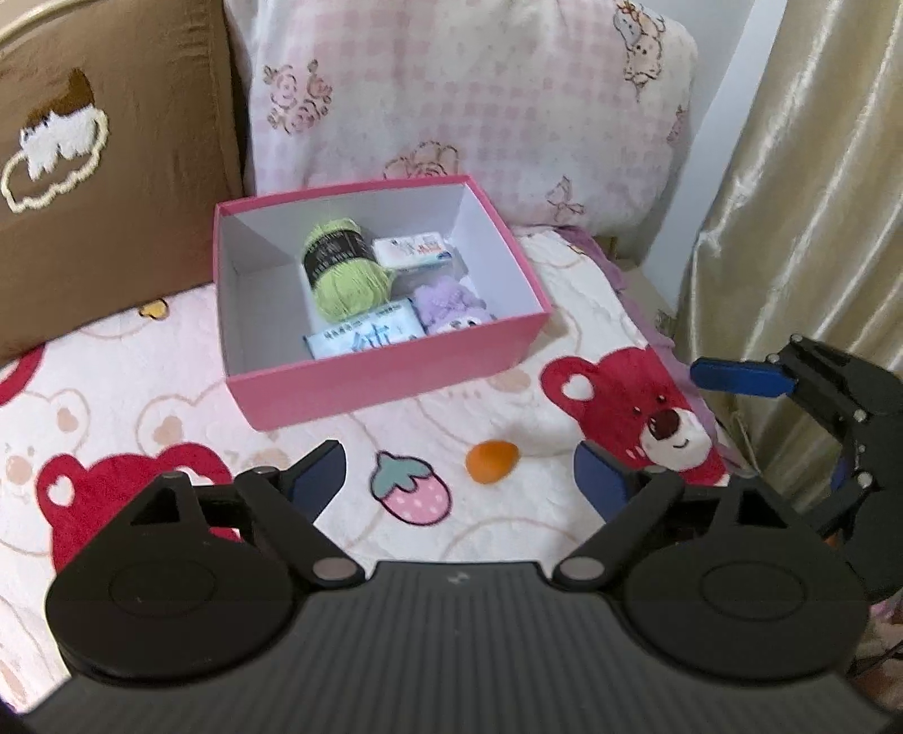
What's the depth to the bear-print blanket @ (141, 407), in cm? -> 34.4 centimeters
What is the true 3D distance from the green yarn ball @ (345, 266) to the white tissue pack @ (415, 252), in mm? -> 88 millimeters
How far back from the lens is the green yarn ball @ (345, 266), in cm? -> 40.1 centimeters
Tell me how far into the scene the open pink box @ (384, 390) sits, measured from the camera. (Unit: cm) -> 39.0 centimeters
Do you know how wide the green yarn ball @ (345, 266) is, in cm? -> 7.3 centimeters
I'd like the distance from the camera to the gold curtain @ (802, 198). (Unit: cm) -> 50.4 centimeters
